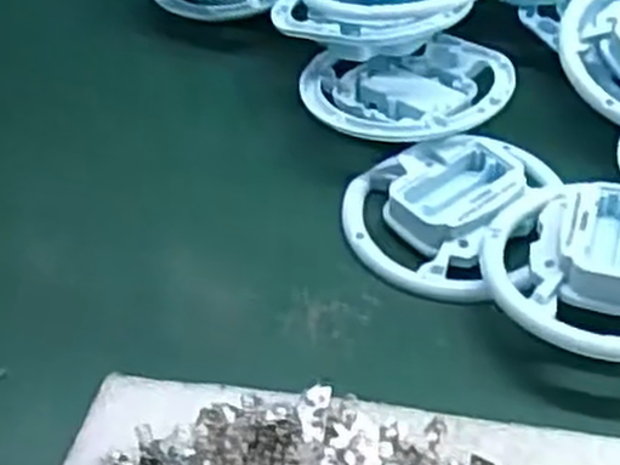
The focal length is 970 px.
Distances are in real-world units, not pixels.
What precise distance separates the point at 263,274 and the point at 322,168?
0.241ft

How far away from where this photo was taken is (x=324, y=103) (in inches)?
18.72

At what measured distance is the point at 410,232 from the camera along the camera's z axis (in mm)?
428

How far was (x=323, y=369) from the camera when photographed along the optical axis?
388 millimetres

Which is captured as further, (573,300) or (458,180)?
(458,180)

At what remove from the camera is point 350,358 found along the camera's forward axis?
1.287 ft

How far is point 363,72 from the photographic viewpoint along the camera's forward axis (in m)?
0.510

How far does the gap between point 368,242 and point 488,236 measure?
5.6cm

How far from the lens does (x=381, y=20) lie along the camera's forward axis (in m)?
0.497

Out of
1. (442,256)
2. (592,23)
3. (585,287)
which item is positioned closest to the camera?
(585,287)

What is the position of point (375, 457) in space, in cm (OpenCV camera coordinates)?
(2.3, 7.7, 33.8)

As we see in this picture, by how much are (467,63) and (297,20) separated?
93mm

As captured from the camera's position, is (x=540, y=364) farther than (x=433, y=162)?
No

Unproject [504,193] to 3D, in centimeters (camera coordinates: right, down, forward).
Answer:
(8.7, -1.7, 42.9)

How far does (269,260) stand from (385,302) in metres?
0.062

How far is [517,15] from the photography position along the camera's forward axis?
0.538 m

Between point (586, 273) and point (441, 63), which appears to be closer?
point (586, 273)

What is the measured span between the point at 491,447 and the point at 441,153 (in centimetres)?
15.4

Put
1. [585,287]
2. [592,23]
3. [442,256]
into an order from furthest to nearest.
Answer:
[592,23], [442,256], [585,287]

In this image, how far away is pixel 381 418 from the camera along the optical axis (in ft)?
1.168

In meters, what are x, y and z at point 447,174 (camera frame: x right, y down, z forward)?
(0.064, -0.027, 0.449)

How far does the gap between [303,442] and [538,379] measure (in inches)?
4.21

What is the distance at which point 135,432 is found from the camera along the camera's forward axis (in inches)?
13.89
